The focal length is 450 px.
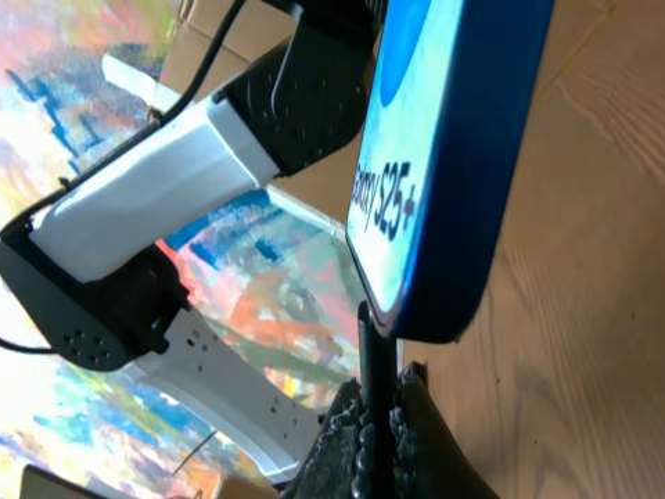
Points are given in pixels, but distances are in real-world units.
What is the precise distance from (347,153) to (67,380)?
1151 millimetres

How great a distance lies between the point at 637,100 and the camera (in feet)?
1.627

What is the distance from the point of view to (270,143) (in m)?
0.239

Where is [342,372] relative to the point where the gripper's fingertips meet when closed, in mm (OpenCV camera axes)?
(24, 299, 1133)

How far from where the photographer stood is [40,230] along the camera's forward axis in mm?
297

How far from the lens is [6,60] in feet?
2.969

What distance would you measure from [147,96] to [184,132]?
0.748 metres

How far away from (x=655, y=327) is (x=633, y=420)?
0.075 m

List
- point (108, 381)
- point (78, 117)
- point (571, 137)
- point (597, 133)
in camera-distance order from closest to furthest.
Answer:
point (597, 133) < point (571, 137) < point (78, 117) < point (108, 381)

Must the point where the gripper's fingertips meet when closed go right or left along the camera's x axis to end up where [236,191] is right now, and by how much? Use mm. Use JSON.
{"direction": "left", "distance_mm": 64}

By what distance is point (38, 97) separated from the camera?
0.937 m

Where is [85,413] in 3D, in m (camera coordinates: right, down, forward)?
(-0.793, 0.530, 1.511)

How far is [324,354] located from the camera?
1.205 m

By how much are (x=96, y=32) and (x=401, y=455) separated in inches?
39.46

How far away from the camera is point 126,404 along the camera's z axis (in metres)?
1.450

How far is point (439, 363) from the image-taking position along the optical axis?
24.49 inches

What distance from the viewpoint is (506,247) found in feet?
1.997

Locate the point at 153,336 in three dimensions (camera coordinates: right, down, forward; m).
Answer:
(-0.140, 0.068, 0.366)

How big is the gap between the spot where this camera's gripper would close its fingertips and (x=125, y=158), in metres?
0.234

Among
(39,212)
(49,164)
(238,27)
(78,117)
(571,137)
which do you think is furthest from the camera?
(49,164)

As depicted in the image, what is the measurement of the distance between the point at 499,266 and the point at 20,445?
1.802m

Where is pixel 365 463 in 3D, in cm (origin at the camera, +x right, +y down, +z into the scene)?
(0.5, 2.9, 6.2)

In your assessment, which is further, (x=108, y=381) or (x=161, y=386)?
(x=108, y=381)

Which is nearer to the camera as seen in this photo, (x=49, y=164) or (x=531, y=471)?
(x=531, y=471)

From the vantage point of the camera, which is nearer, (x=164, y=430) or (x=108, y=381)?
(x=108, y=381)

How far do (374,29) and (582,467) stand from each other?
35.1 centimetres

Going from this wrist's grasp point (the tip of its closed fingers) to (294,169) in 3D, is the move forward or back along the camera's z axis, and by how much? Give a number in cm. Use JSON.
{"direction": "forward", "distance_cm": 15.1}
